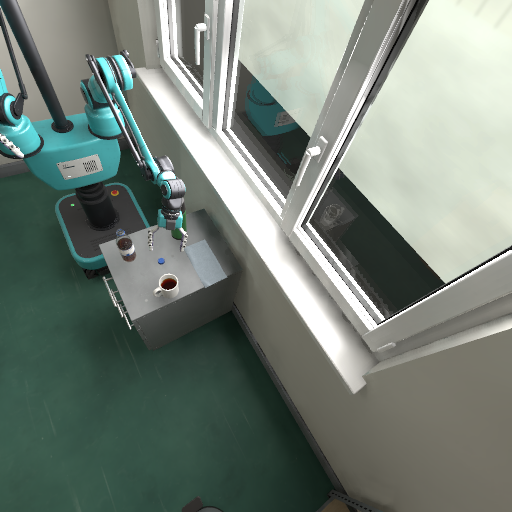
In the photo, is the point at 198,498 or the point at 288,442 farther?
the point at 288,442

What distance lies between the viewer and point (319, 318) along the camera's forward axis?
1.03 m

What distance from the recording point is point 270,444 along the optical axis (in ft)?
5.28

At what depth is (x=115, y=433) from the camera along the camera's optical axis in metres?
1.51

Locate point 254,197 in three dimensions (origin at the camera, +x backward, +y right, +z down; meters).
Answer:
(-1.259, -0.006, -0.251)

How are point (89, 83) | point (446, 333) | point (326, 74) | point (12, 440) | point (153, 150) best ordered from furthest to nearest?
point (326, 74), point (153, 150), point (12, 440), point (89, 83), point (446, 333)

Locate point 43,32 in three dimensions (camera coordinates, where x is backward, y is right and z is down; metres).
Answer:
(-1.665, -1.208, -1.271)

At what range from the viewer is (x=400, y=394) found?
2.687 feet

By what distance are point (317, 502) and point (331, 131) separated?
69.91 inches

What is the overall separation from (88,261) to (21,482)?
42.72 inches

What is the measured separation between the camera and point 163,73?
159.7cm

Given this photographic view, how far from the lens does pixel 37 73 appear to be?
1107mm

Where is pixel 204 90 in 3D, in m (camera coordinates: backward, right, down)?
(-1.250, -0.220, -0.706)

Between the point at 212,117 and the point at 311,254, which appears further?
the point at 212,117

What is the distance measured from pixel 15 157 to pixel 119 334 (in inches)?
41.46

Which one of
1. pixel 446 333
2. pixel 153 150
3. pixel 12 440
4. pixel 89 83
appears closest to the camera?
pixel 446 333

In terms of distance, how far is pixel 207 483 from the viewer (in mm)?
1478

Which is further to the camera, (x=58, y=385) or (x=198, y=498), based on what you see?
(x=58, y=385)

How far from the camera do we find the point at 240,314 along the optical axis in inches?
72.89

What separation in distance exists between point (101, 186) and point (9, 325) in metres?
0.96

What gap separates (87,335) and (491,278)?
1.91 metres

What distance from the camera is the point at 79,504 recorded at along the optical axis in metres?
1.36

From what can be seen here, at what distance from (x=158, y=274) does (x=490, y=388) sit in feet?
3.98
